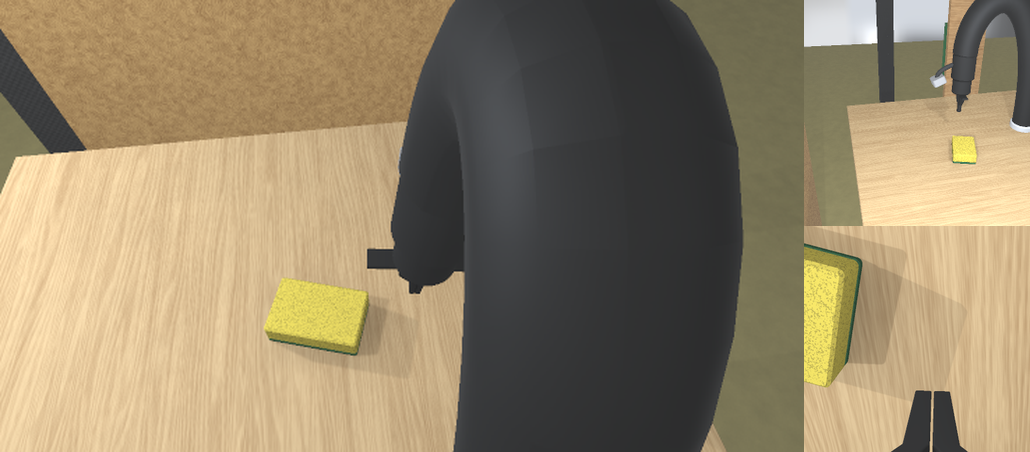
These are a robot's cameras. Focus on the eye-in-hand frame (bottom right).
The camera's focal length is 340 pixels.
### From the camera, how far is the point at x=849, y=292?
about 0.185 m

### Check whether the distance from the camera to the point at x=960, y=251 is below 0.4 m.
yes

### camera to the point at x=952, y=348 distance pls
about 0.208 m

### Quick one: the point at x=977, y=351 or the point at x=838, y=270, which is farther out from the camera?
the point at x=977, y=351

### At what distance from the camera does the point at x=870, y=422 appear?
about 0.241 m

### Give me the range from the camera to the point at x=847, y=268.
about 0.174 m

